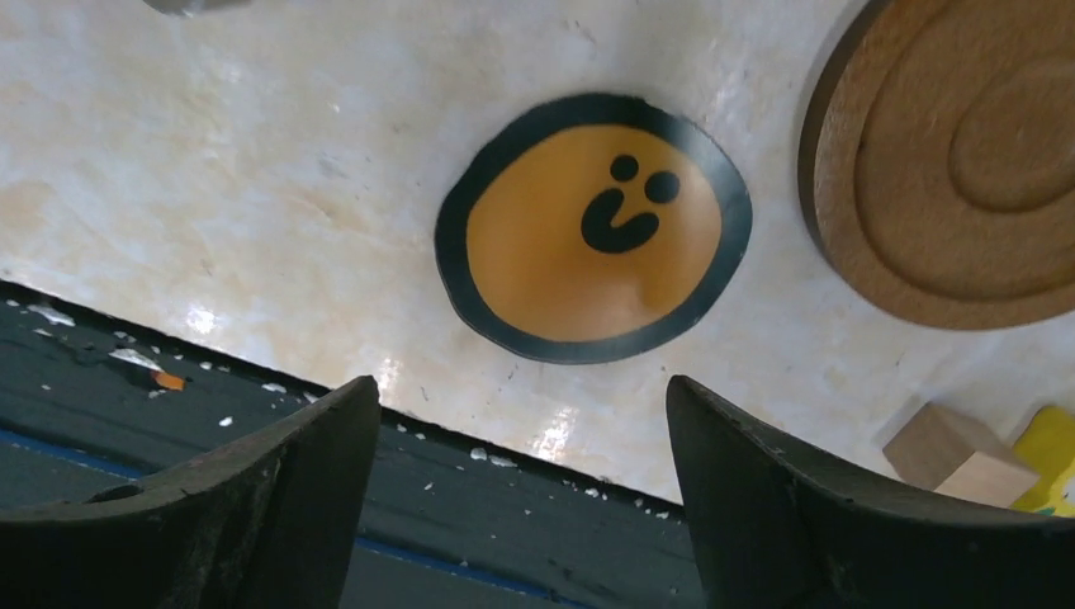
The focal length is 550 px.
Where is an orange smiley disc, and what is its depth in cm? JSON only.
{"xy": [593, 229], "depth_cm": 16.1}
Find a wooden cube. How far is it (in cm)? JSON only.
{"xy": [957, 454], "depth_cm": 17.1}
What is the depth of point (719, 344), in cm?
17.7
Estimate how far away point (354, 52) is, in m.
0.142
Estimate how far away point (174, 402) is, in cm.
19.7
